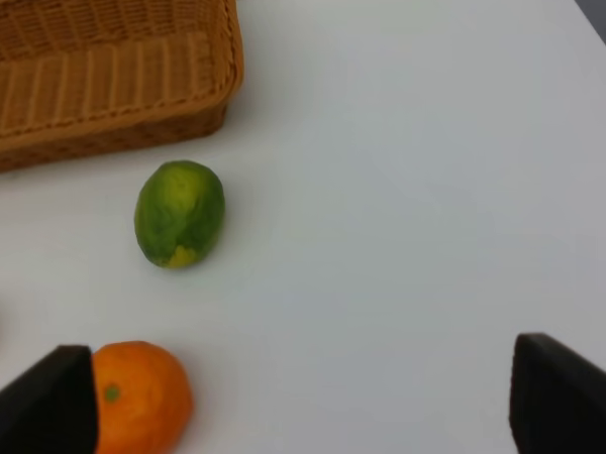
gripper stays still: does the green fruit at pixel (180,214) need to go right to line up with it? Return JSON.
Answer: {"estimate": true}
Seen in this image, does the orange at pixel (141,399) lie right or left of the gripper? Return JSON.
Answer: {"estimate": "left"}
